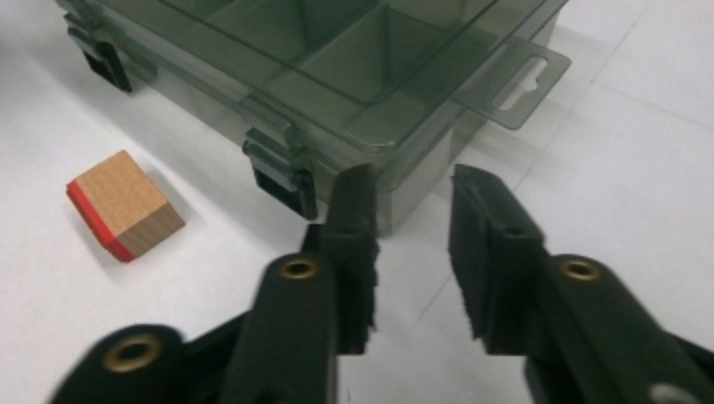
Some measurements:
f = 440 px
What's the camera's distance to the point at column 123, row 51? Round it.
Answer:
19 centimeters.
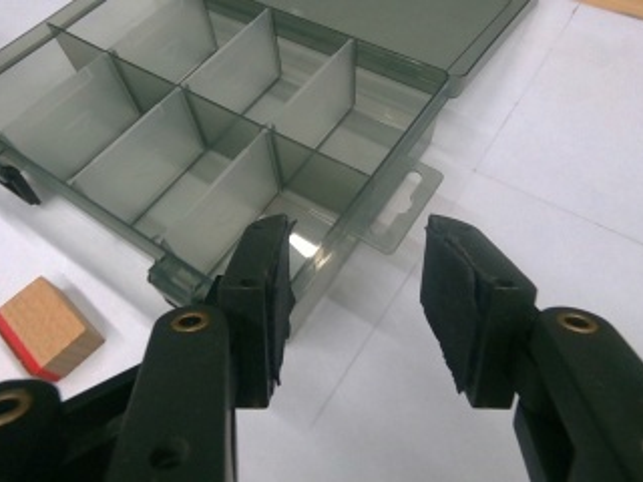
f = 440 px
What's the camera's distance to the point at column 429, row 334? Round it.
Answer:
17 centimeters.
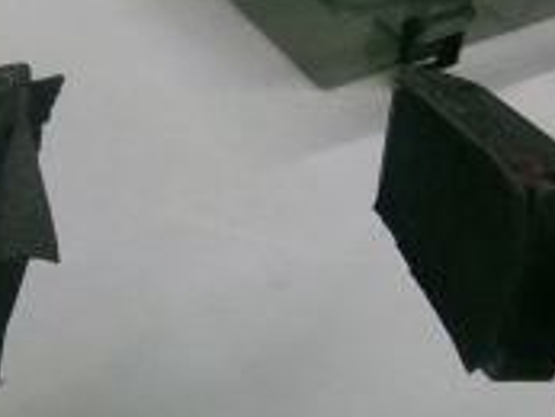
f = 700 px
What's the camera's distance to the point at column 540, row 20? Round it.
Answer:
29 centimeters.
